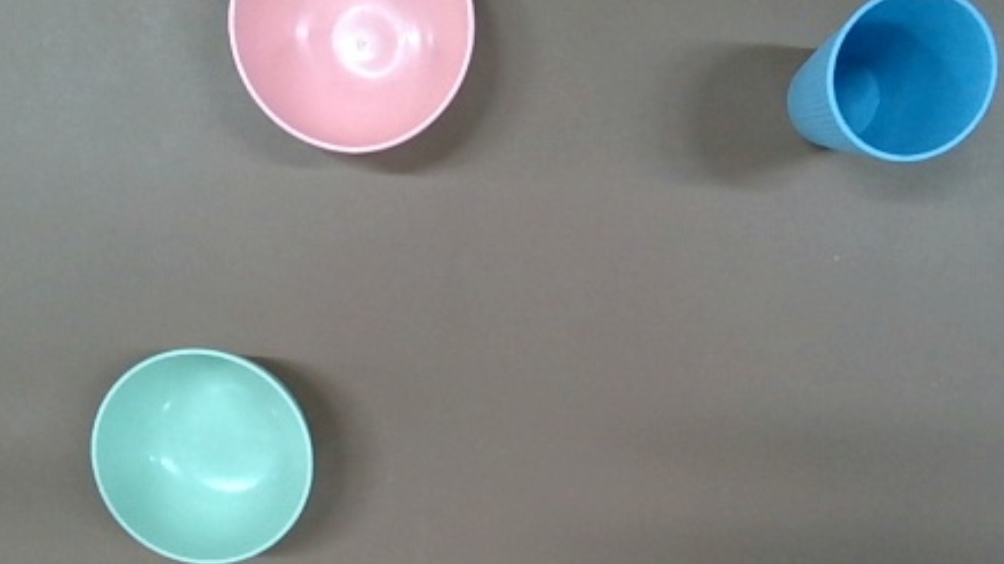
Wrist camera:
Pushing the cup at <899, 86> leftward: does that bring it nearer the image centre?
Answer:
yes
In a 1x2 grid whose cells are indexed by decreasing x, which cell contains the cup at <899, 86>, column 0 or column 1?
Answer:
column 0
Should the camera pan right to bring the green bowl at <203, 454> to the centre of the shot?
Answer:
no
